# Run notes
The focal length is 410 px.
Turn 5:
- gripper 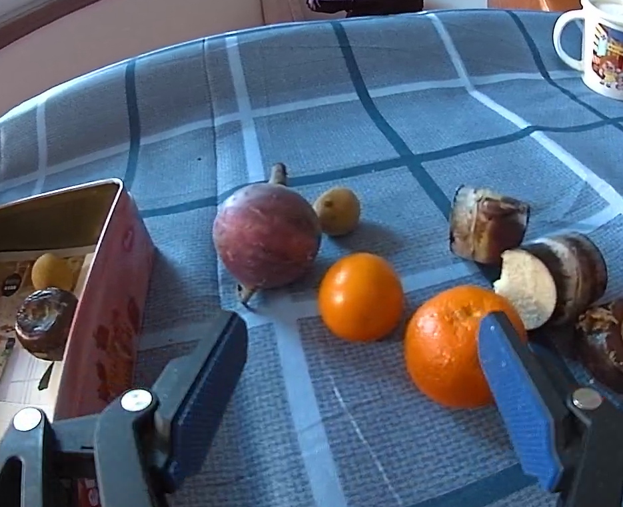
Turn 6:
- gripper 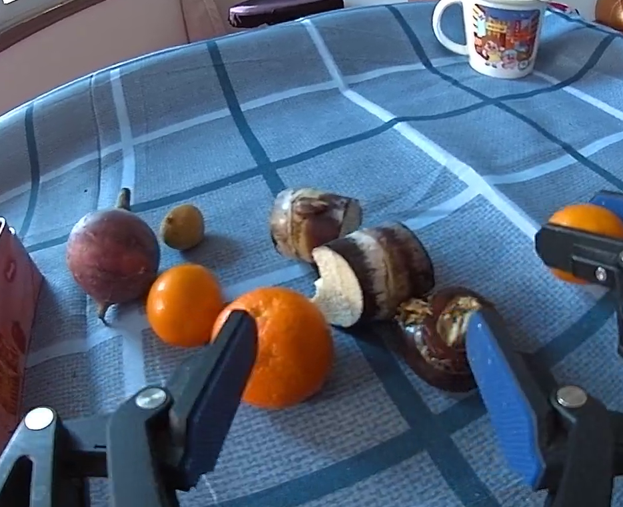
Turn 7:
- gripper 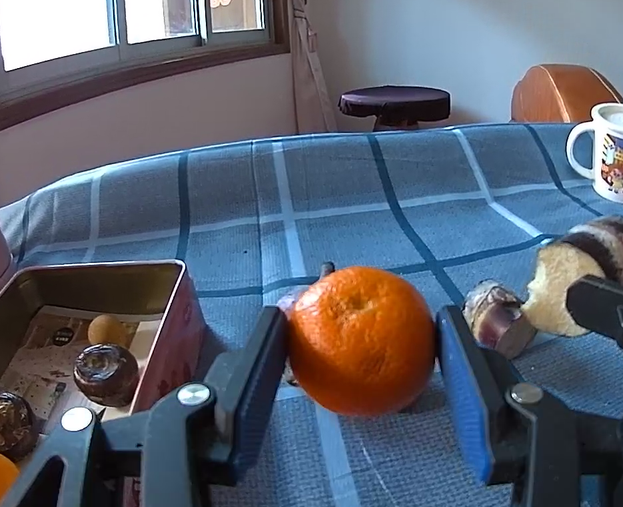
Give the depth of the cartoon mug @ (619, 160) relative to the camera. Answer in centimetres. around 33.7 cm
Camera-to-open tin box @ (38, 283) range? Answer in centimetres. around 26.1 cm
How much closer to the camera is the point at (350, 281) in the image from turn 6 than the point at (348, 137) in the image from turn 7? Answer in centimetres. 27.6 cm
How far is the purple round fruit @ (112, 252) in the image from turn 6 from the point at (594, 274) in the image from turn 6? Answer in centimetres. around 19.9 cm
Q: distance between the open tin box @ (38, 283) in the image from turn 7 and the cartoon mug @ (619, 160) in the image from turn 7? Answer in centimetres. around 55.6 cm
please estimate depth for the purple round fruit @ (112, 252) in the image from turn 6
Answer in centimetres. around 17.5 cm
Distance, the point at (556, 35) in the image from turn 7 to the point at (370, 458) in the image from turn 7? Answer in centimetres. around 251.6 cm
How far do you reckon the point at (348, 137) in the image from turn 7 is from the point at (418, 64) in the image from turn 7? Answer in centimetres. around 215.9 cm
